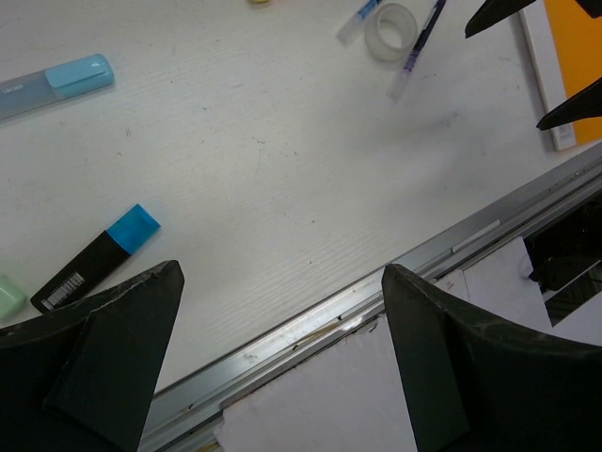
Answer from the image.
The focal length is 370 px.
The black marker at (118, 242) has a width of 27 mm.
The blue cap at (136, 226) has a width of 32 mm.
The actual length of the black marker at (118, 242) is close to 105 mm.
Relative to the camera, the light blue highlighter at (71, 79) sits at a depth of 276 mm.
